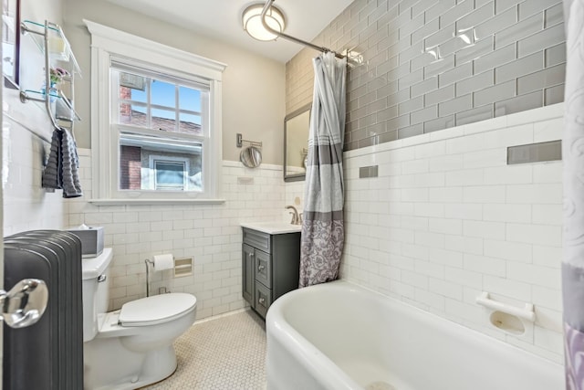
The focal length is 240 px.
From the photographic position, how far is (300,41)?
181 centimetres

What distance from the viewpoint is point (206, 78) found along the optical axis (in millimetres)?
2248

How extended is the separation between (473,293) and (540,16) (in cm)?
125

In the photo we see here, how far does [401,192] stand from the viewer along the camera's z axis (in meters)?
1.51

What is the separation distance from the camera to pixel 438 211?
1332 millimetres

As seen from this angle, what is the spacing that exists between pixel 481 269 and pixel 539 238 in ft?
0.88

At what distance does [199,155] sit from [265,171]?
65 cm

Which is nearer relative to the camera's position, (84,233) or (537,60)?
(537,60)

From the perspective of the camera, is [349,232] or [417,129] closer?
[417,129]

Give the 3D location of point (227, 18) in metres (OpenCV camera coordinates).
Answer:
(-0.54, -1.47, 2.04)

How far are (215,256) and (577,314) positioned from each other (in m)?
2.21

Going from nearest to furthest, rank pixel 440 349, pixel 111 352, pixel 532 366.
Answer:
pixel 532 366 < pixel 440 349 < pixel 111 352

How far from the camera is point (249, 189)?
2459mm

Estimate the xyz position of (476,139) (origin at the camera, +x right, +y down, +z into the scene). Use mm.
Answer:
(895, -270, 1184)

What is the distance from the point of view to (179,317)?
1.50 metres

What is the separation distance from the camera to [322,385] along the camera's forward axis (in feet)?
2.83

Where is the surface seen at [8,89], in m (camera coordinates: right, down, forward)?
(-1.05, -0.39, 0.91)

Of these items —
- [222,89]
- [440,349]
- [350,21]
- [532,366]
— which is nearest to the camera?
[532,366]

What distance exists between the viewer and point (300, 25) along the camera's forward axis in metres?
2.14

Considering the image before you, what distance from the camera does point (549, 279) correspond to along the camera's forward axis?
980 mm

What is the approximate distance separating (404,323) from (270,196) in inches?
64.2

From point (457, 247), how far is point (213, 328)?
75.8 inches

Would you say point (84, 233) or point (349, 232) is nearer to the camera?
point (84, 233)
